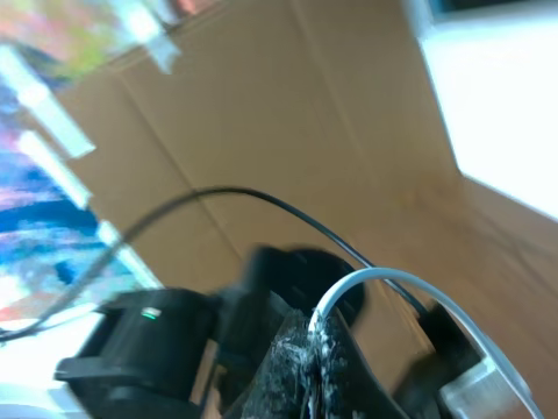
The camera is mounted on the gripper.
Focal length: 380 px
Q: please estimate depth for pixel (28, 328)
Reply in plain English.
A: Pixel (28, 328) has a depth from the camera of 252 millimetres.
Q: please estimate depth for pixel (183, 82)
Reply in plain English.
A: Pixel (183, 82) has a depth from the camera of 798 millimetres.
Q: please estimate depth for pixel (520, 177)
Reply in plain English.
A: Pixel (520, 177) has a depth from the camera of 721 millimetres.
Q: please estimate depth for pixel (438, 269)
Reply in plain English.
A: Pixel (438, 269) has a depth from the camera of 720 millimetres.
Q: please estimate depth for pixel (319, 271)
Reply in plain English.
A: Pixel (319, 271) has a depth from the camera of 215 millimetres.
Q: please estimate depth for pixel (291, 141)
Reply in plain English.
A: Pixel (291, 141) has a depth from the camera of 875 millimetres.
